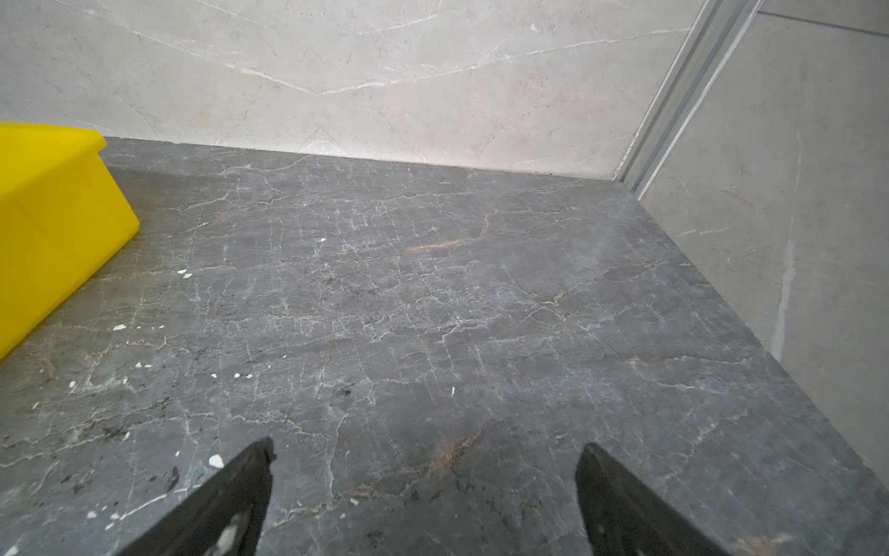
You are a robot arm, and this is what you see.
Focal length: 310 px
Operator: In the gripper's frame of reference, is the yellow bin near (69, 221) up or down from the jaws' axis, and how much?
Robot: Move the gripper 22 millimeters up.
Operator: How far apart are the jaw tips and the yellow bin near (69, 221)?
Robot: Around 291 millimeters, I'd say.
